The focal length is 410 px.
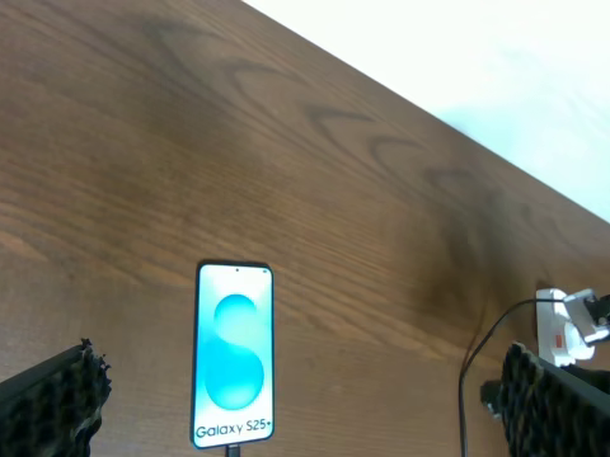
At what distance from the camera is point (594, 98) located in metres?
0.55

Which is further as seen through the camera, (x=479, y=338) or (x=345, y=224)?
(x=479, y=338)

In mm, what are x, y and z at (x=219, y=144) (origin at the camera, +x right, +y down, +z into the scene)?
(-88, -87, 425)

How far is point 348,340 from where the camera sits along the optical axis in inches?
17.68

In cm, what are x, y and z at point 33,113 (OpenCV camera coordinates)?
(-22.7, -9.6, 34.4)

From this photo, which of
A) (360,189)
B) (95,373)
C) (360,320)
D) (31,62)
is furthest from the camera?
(360,189)

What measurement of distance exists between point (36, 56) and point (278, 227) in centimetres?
26.6

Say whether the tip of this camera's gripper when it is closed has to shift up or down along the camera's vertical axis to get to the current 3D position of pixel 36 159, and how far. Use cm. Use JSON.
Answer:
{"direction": "up", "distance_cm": 9.0}

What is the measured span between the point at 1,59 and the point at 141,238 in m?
0.19

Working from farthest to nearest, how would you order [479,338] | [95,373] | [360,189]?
[479,338], [360,189], [95,373]

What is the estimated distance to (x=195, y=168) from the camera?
0.41m

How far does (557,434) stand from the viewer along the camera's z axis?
0.245 ft

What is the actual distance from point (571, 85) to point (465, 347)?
1.209 feet

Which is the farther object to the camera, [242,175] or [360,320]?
[360,320]

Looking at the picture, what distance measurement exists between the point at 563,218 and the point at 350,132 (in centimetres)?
48.9

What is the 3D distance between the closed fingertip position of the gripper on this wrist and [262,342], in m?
0.31

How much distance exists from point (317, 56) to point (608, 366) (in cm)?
71.9

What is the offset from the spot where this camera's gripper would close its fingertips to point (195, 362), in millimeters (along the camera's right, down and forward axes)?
(-96, 83, 265)

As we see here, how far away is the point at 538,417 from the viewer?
3.14 inches

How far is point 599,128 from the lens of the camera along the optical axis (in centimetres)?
59.7

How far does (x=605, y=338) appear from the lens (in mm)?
316

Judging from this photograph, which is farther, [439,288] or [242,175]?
[439,288]

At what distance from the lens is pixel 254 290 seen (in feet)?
1.31

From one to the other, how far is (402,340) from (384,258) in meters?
0.10

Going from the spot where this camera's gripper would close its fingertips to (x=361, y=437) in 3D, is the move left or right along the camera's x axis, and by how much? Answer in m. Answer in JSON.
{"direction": "right", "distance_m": 0.059}

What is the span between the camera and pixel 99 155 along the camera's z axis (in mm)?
363

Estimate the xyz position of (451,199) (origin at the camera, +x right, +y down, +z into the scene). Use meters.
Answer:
(0.213, -0.041, 0.597)
